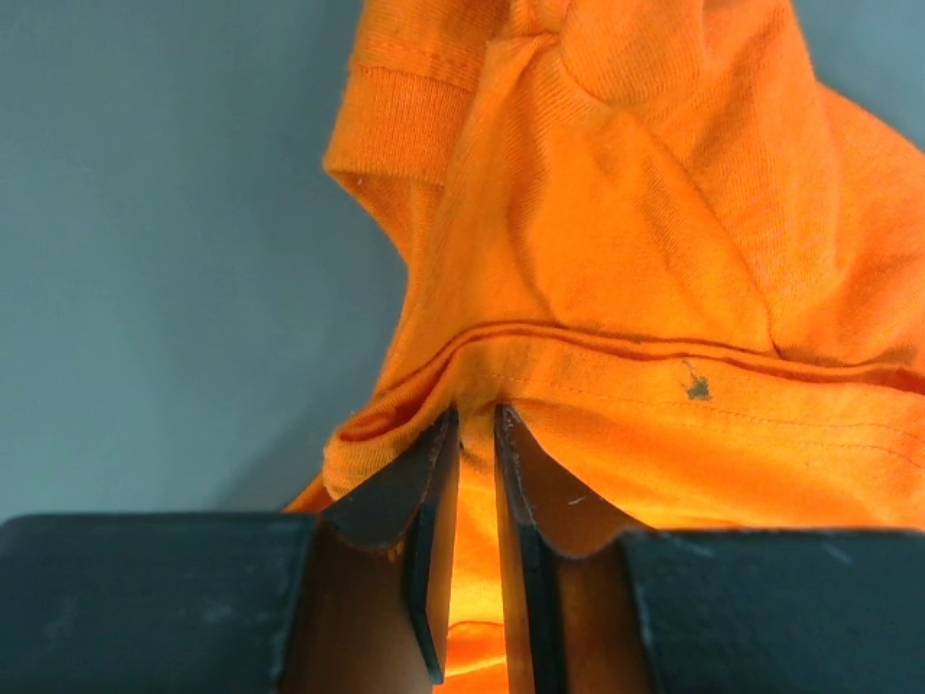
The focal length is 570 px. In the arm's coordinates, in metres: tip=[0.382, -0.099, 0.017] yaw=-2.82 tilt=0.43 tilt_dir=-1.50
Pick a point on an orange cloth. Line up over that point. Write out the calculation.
Orange cloth: pixel (659, 239)
Going straight down, the gripper lands at: (473, 420)
Gap right in the image ≈ 0.040 m
Gap up in the image ≈ 0.050 m
Image right, in the arm's axes = (cos(yaw), sin(yaw)) = (cos(-2.82), sin(-2.82)) = (-0.949, -0.316)
Image up, in the arm's axes = (-sin(yaw), cos(yaw)) = (0.316, -0.949)
Move = gap right × image right + gap up × image up = 0.040 × (-0.949, -0.316) + 0.050 × (0.316, -0.949) = (-0.022, -0.060) m
Target = tip + move = (0.382, -0.099) + (-0.022, -0.060) = (0.360, -0.159) m
Distance to move = √((-0.022)² + (-0.060)²) = 0.064 m
Already lined up (within 0.02 m)? 0.064 ≥ 0.02, so no
